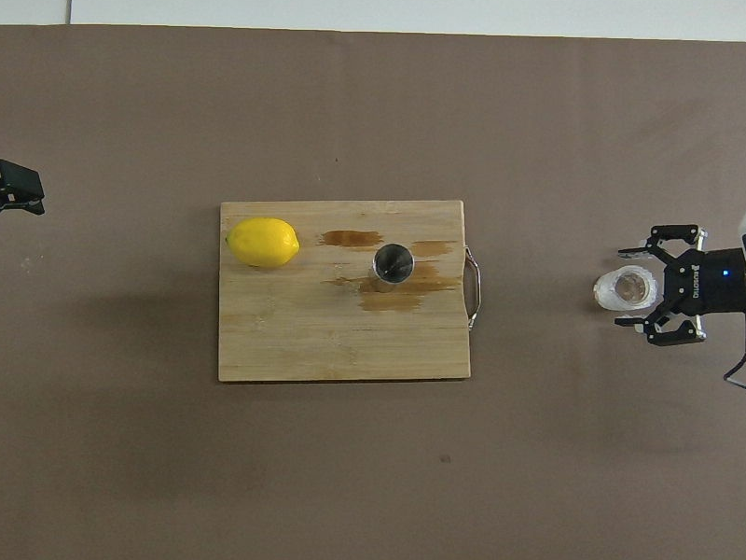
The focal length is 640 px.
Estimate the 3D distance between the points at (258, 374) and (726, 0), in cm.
87.9
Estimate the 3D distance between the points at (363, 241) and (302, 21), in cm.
34.1
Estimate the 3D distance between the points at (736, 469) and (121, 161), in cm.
93.5
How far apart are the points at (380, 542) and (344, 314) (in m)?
0.300
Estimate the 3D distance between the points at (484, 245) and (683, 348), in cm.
30.3
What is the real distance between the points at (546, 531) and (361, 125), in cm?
60.6
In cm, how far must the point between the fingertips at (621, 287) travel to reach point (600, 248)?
6.6
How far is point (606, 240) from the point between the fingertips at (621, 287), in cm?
7.6
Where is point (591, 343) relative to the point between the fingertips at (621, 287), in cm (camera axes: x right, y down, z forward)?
-3.1, 7.7, 2.2
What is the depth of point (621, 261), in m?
0.889
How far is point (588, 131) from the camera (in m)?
0.922
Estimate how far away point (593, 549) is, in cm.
83.5
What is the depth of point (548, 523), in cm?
84.2
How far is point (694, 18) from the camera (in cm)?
93.9
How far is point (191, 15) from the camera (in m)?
0.932
